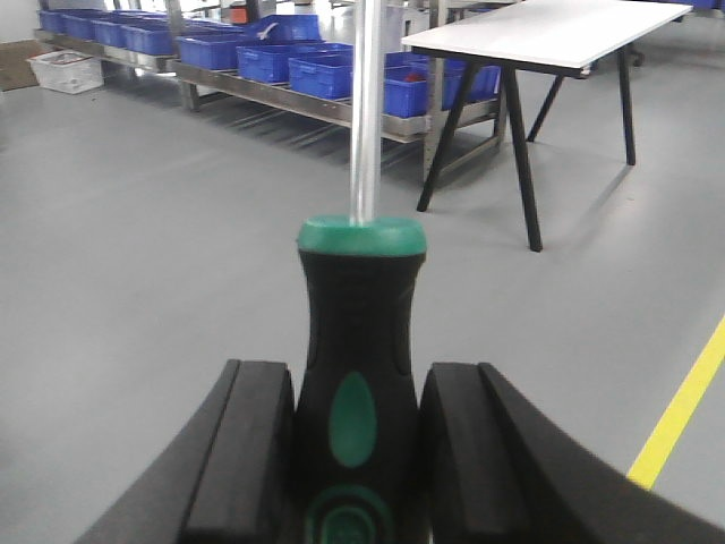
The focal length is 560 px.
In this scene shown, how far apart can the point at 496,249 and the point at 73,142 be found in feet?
8.56

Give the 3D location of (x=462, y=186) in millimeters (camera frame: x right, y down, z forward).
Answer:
(481, -316, 2663)

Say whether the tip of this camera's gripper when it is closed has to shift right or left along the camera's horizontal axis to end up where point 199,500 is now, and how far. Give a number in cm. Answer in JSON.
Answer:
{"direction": "left", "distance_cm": 2.1}

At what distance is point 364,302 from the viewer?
0.10 metres

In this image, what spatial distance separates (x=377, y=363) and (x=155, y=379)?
1.69 m

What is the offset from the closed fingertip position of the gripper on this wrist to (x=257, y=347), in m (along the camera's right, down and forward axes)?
(-0.323, 0.264, 1.628)

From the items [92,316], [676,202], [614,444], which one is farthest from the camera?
[676,202]

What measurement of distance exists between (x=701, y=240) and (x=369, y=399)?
8.107 feet

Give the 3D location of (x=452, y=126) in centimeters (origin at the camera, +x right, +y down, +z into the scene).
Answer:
(35.4, -49.3, 218.3)

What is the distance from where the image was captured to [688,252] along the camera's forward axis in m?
2.12

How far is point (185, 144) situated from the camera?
328.1cm

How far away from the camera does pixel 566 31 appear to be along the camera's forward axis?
6.849 feet

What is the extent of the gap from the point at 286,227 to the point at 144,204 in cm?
72.7

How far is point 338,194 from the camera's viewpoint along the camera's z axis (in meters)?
2.64

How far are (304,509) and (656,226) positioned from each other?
253.2 cm

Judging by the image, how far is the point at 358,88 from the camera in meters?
0.19

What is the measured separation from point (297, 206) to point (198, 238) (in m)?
0.47

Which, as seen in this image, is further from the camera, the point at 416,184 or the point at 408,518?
the point at 416,184

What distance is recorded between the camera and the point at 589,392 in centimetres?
154.8

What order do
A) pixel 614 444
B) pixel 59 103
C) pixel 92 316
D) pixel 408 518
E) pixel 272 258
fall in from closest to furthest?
pixel 408 518
pixel 614 444
pixel 92 316
pixel 272 258
pixel 59 103

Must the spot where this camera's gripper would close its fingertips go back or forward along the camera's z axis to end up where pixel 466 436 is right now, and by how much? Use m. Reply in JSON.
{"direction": "back", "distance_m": 0.030}

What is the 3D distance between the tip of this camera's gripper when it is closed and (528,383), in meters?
1.57

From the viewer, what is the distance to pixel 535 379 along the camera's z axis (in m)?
1.60

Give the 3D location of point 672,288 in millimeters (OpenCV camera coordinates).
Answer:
(1064, 121, 1937)

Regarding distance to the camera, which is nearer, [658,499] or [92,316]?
[658,499]

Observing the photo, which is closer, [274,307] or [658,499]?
[658,499]

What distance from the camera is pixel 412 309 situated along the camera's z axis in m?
1.86
